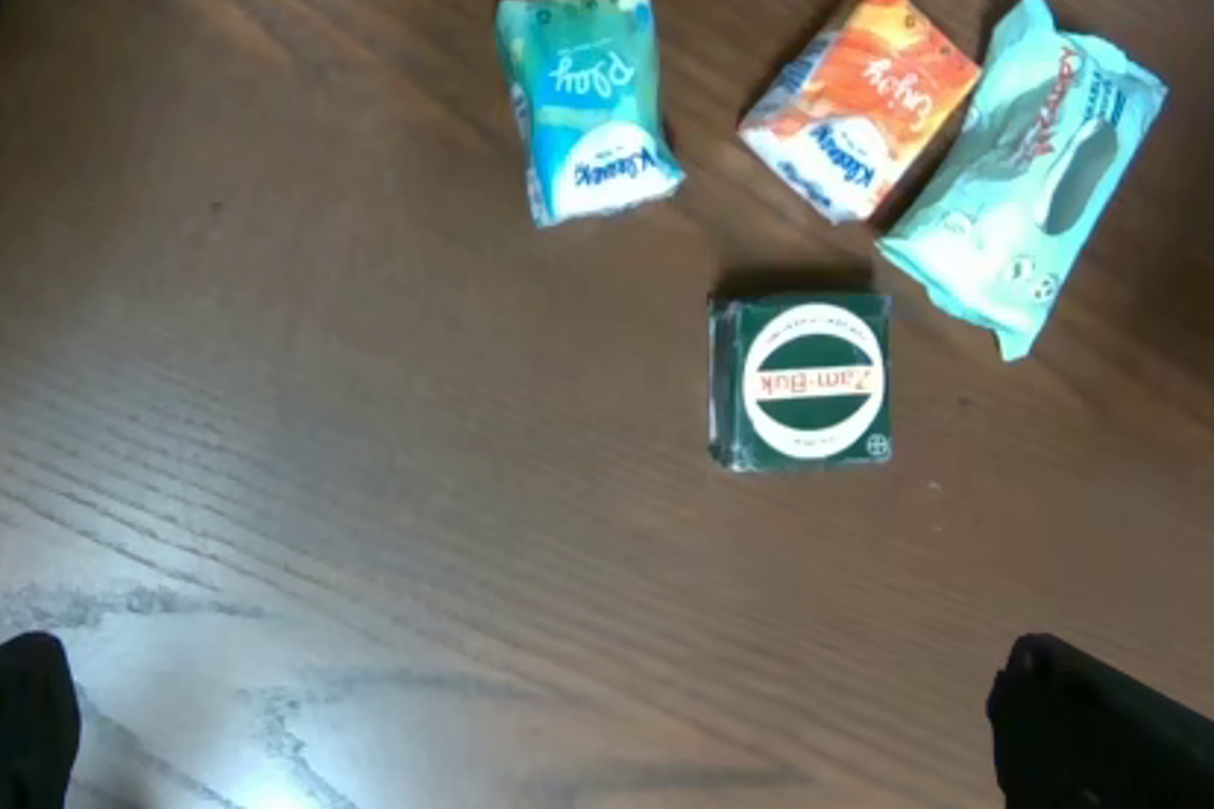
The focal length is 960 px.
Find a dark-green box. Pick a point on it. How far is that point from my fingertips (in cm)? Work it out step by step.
Where the fingertips would meet: pixel (517, 693), depth ≈ 9.5 cm
Dark-green box: pixel (802, 341), depth ≈ 34.0 cm
Forward = object depth - fingertip depth = 34.0 - 9.5 = 24.5 cm
Right of the fingertips ≈ 9.9 cm
Down from the fingertips ≈ -3.9 cm
Total distance = √(forward² + right² + down²) = √(24.5² + 9.9² + (-3.9)²) = 26.7 cm
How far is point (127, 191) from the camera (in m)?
0.320
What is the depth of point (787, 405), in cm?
34.2
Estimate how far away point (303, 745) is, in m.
0.343
